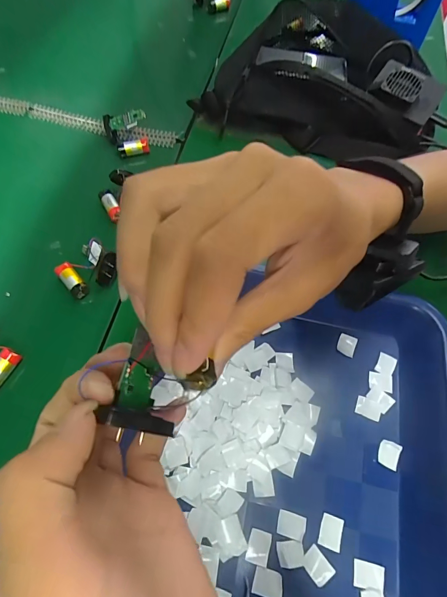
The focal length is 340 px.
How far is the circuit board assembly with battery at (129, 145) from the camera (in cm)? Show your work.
Endpoints: (129, 110), (136, 155)
True size ≈ 5.5 cm
Size in pixels = √((136 - 129)² + (155 - 110)²) = 46 px
Distance = focal length · true size / size in pixels = 340 · 5.5 / 46 = 40.7 cm
